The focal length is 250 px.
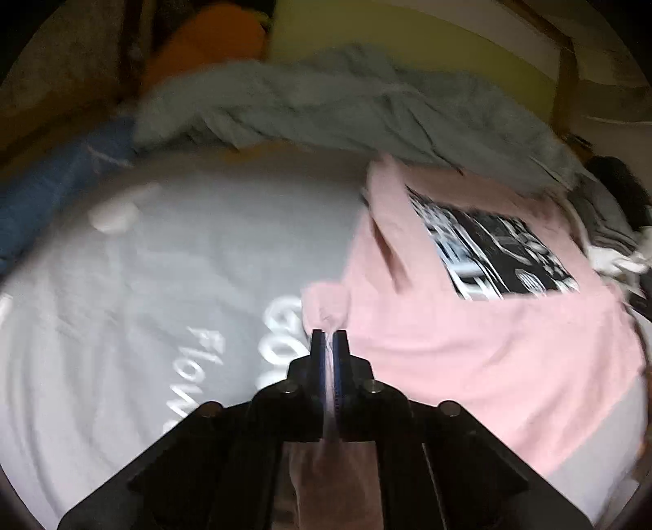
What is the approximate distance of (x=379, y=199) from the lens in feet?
0.778

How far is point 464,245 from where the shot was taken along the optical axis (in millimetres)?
239

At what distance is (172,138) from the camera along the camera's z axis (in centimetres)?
40.7

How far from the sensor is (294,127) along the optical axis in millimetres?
463

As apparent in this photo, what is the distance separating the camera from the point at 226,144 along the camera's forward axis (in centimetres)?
41.4

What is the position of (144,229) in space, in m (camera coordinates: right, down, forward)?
(-0.186, -0.044, 0.208)

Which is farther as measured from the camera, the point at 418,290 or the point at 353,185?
the point at 353,185

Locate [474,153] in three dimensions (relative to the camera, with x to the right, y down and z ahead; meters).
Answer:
(0.318, -0.252, 0.419)

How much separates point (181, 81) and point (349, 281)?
60.7 centimetres

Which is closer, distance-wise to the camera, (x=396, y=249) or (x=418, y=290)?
(x=418, y=290)

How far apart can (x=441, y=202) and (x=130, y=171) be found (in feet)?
1.766

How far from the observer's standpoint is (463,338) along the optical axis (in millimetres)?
144

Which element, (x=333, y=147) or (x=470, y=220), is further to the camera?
(x=333, y=147)

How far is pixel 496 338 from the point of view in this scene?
145mm

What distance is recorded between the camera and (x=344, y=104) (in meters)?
0.468

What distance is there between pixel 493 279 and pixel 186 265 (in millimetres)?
271

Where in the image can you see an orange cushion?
(212, 45)

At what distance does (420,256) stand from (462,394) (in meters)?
0.114

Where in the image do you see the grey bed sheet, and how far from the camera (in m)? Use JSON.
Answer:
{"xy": [163, 265], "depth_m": 0.174}

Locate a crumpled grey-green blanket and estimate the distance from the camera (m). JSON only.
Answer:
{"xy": [326, 110], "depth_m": 0.470}

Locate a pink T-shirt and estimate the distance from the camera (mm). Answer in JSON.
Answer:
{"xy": [469, 347], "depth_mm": 140}
